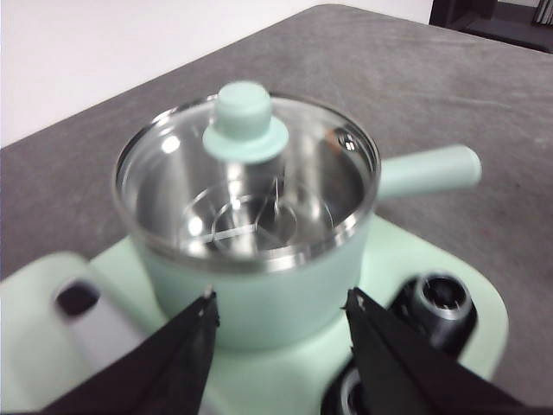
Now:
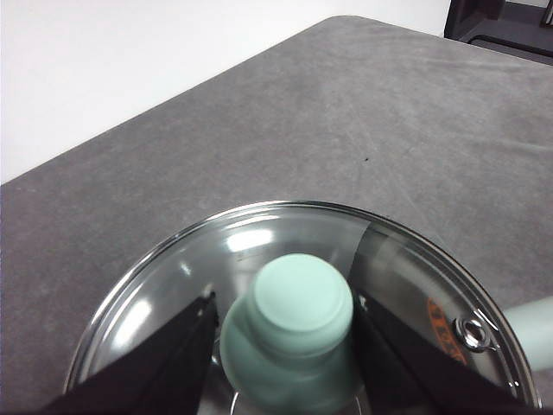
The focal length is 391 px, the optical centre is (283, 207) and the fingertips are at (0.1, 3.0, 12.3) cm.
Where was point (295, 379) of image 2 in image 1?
[246, 146]
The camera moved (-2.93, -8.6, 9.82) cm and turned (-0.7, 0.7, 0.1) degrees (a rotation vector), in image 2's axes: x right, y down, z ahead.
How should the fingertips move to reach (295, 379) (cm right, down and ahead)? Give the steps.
Match in image 1: (246, 146)
Lens distortion: small
With the camera's turn undone = (246, 146) rotated by (0.7, -0.7, -0.1) degrees = (241, 141)
Parallax in y = 141 - 379 = -238 px
Pixels from centre = 141 - 207 = -66 px
Depth = (focal length · move down - pixels from centre · move ahead) / parallax = (391 · (-8.6) - (-66) · 9.82) / (-238) = (-3362.6 - (-648.12)) / (-238) = -2714.48 / (-238) = 11.4 cm
Right of the camera = (x - centre x) · depth / focal length = (295 - 283) · 11.4 / 391 = 0.3 cm
Down from the camera = (y - centre y) · depth / focal length = (379 - 207) · 11.4 / 391 = 5.0 cm
Offset = (right, down, depth) - fingertips = (0.3, 5.0, 11.4) - (0.1, 3.0, 12.3) = (0.2, 2.0, -0.9) cm
Would the fingertips close on that exact spot? maybe
